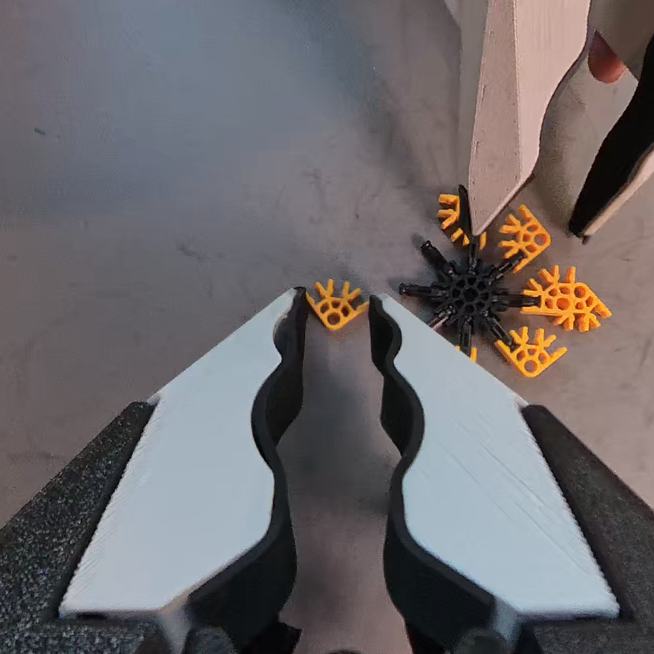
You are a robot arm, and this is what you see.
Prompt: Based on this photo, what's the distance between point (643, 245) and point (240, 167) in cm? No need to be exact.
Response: 13 cm

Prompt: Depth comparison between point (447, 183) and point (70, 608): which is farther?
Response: Point (447, 183) is more distant.

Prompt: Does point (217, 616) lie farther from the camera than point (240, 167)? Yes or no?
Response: no

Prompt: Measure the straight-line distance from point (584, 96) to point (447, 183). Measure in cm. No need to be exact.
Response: approx 5 cm

